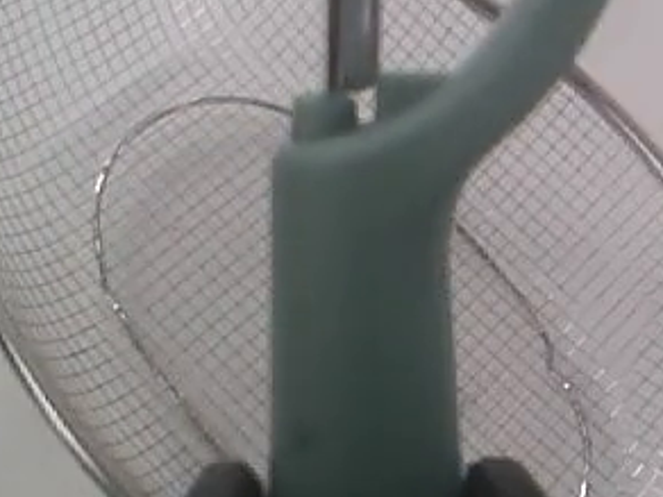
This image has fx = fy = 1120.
In this image, the depth of the surface at column 10, row 66 is roughly 0.39 m.
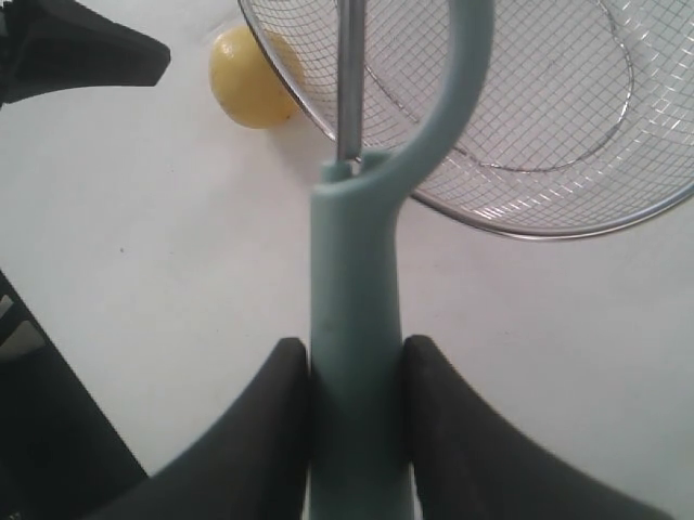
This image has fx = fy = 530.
In this image, the depth of the surface at column 421, row 234 is roughly 0.33 m.
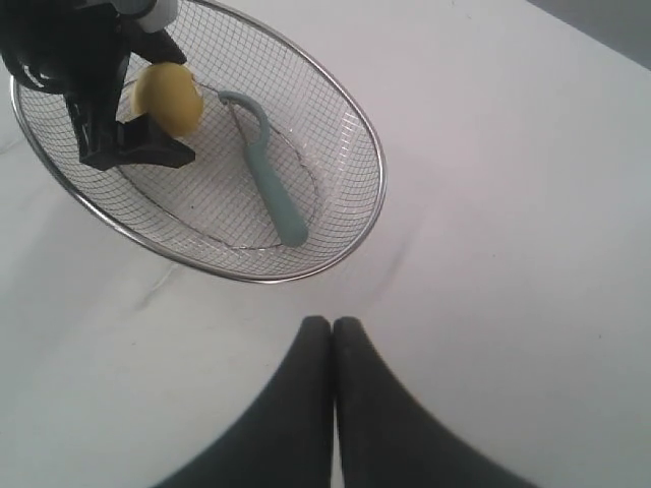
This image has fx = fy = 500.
In this image, the depth of the surface at column 282, row 263 is roughly 0.42 m.
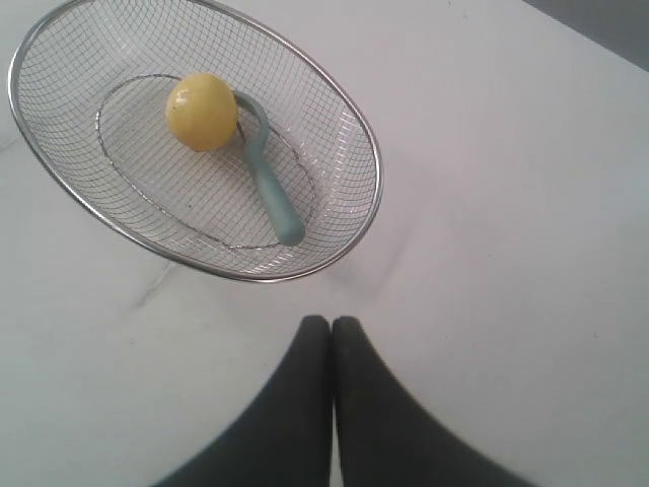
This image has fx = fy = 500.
In this image, the depth of the surface at column 416, row 256 is roughly 0.45 m.
